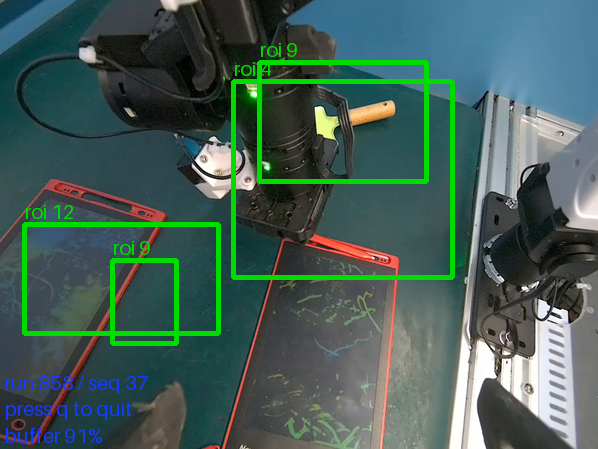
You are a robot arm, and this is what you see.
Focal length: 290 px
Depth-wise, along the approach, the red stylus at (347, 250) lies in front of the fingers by 239 mm.
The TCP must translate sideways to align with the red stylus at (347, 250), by 21 mm to the right.
